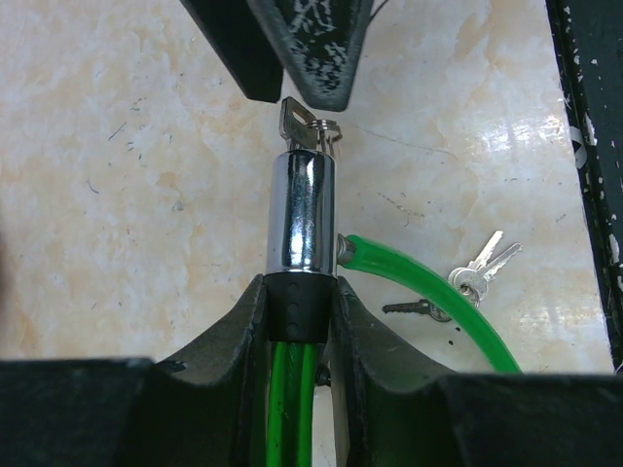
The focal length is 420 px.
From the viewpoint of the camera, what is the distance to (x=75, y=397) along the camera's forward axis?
3.2 centimetres

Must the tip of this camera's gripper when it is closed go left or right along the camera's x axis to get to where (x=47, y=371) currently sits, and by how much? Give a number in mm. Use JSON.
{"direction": "left", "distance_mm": 18}

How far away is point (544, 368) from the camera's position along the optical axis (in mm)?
222

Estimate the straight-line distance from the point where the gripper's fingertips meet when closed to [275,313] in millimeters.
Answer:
33

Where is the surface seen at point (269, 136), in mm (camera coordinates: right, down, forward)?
(-31, -70, 302)

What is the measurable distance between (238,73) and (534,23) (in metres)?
0.19

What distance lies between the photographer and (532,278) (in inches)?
8.98

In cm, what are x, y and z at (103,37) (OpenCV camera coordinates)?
(-19.3, -18.2, 38.3)

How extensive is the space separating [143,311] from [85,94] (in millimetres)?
214

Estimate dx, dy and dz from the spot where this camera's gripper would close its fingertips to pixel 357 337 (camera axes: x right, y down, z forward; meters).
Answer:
(0.013, 0.003, -0.057)

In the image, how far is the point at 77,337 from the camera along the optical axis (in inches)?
13.98

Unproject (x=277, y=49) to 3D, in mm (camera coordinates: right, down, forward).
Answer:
(-8, -46, 104)

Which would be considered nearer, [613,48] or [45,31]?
[613,48]

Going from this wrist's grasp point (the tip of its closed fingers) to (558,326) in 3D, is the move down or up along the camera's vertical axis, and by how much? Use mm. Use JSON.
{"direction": "down", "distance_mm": 29}

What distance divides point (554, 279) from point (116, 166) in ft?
1.10

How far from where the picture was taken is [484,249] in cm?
23.7

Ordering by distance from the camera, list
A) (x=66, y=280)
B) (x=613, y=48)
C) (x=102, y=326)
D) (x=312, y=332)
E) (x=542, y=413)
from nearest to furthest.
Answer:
(x=542, y=413), (x=312, y=332), (x=613, y=48), (x=102, y=326), (x=66, y=280)

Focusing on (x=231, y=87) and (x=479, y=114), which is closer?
(x=479, y=114)

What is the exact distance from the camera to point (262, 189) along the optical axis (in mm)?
299

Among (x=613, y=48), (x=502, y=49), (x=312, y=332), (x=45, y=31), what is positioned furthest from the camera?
(x=45, y=31)

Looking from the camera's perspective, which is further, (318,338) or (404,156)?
(404,156)

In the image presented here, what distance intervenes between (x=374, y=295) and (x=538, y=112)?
0.14 meters

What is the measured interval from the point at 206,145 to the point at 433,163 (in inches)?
6.72

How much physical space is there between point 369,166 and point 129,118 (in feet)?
0.72

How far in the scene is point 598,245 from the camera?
218 mm

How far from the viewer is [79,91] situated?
38.8 centimetres

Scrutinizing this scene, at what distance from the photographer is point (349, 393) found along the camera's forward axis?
89mm
